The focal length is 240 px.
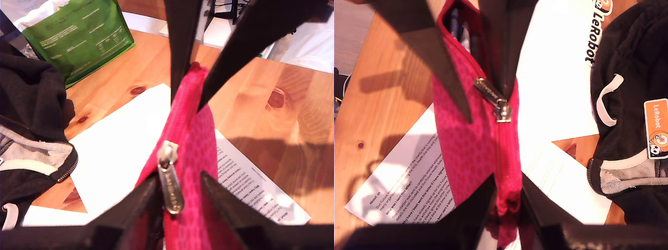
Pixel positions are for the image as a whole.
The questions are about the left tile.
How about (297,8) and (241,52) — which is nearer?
(297,8)

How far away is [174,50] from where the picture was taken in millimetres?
124

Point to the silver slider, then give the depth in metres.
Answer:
(168, 155), 0.115 metres

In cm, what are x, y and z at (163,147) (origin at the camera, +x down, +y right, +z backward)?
(1.0, -0.4, -11.8)

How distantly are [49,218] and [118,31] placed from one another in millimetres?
346

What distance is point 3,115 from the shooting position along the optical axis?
0.35 metres

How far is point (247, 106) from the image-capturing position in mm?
369

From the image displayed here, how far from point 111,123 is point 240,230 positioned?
1.121 feet

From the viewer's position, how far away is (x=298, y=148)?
31.6cm

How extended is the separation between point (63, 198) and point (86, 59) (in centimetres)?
25.5

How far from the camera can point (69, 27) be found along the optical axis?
0.40 m

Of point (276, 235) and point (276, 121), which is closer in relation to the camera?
point (276, 235)

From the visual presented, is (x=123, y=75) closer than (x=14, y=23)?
No

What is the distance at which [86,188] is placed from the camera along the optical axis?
330 millimetres

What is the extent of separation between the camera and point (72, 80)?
45.7cm

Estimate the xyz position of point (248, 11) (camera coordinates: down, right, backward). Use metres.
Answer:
(-0.049, 0.033, -0.100)

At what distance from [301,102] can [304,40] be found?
103.0cm

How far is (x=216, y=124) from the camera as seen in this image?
35.7 cm
